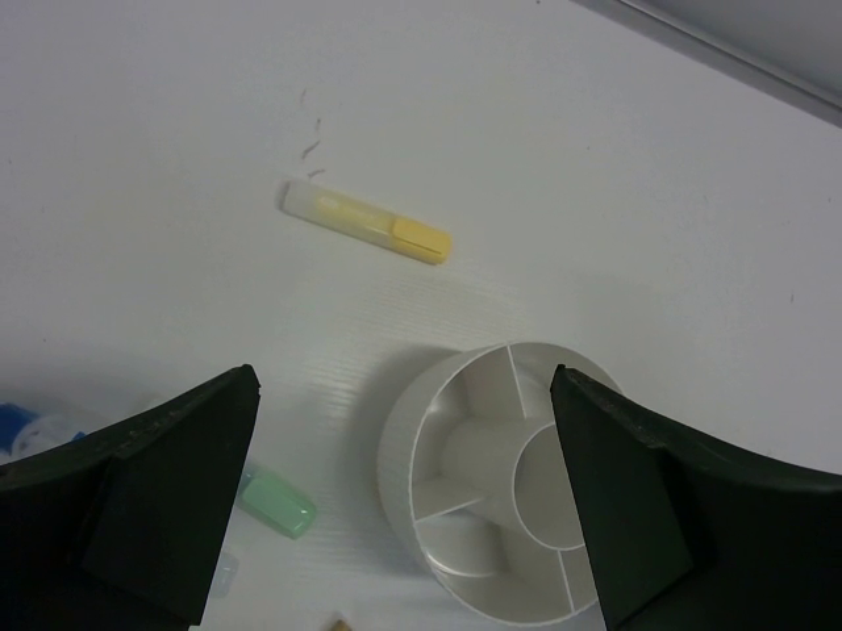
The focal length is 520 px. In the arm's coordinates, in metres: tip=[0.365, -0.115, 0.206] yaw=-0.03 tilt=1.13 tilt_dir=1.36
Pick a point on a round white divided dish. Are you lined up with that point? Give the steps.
Round white divided dish: at (471, 472)
Where the gripper would land if lowered vertically: (303, 409)
Offset right in the image ≈ 0.084 m
Offset up in the image ≈ -0.036 m
Image right, in the arm's axes = (cos(yaw), sin(yaw)) = (cos(-0.03), sin(-0.03)) = (1.000, -0.030)
Image up, in the arm's axes = (-sin(yaw), cos(yaw)) = (0.030, 1.000)
Move = offset right × image right + offset up × image up = 0.084 × (1.000, -0.030) + (-0.036) × (0.030, 1.000) = (0.083, -0.039) m
New position = tip + move = (0.365, -0.115) + (0.083, -0.039) = (0.448, -0.154) m
Length of the move = √(0.083² + (-0.039)²) = 0.092 m
Lined up (within 0.02 m)? 0.092 ≥ 0.02, so no
